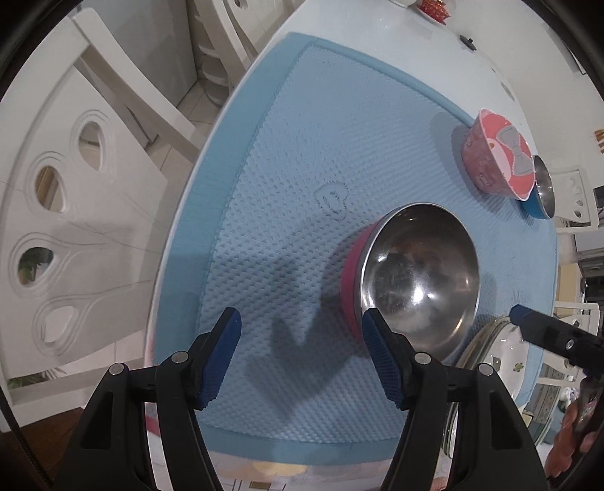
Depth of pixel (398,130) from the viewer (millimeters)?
212
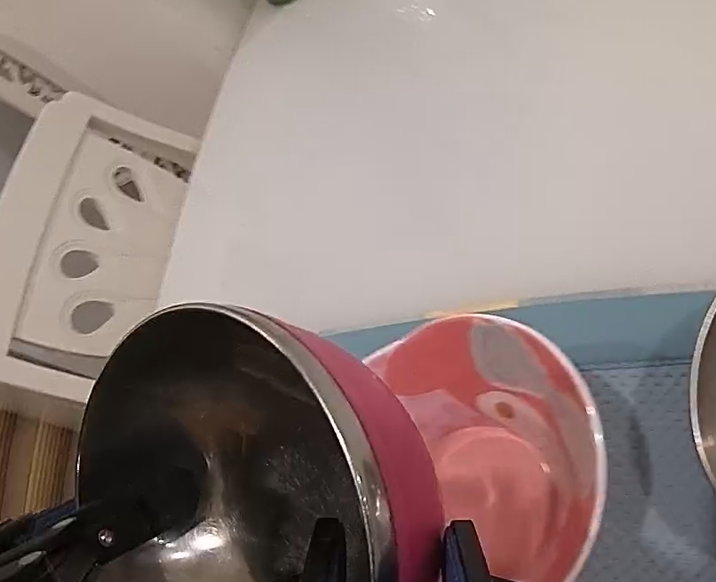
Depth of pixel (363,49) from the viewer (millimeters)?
496
